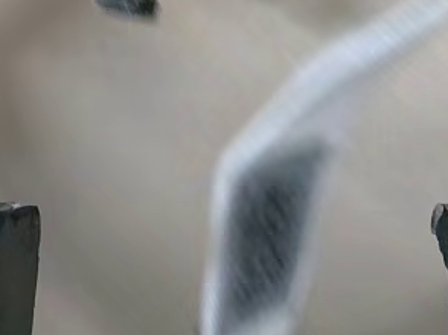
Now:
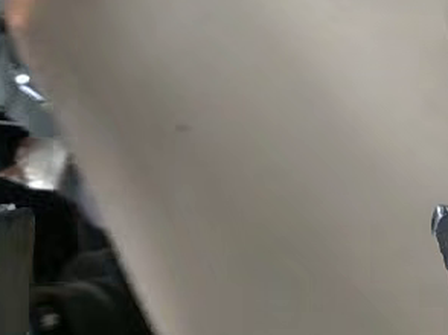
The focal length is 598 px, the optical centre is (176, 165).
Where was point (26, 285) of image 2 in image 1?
on the gripper
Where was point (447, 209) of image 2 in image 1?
on the gripper
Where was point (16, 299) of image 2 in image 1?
on the gripper
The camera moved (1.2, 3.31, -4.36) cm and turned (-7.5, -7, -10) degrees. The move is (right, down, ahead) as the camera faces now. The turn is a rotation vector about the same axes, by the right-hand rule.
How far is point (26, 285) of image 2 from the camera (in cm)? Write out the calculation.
Same point in image 1: it moves with the camera, so can't triangulate
Depth by eye ≈ 9.9 cm
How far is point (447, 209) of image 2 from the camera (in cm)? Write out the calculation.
Same point in image 1: it moves with the camera, so can't triangulate
Depth by eye ≈ 10.0 cm
